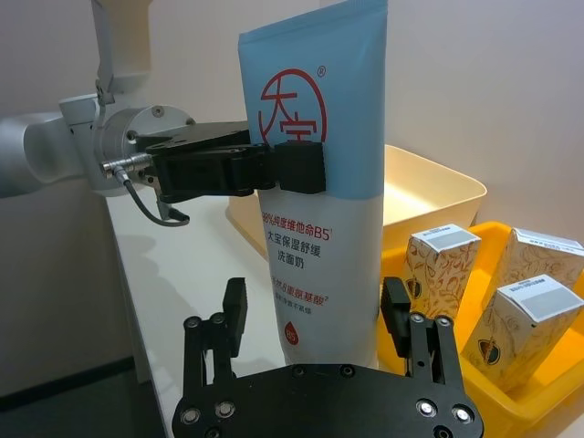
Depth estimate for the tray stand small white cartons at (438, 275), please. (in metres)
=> The camera is 0.326 metres from the tray stand small white cartons at (438, 275).
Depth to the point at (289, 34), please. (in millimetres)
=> 134 millimetres.
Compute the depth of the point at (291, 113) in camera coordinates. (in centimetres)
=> Somewhere near 14.7 centimetres.
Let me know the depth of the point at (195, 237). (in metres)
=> 0.484 metres from the camera.
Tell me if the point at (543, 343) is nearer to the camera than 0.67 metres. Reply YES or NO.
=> YES
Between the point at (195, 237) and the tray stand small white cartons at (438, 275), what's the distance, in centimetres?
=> Somewhere around 30.9 centimetres.
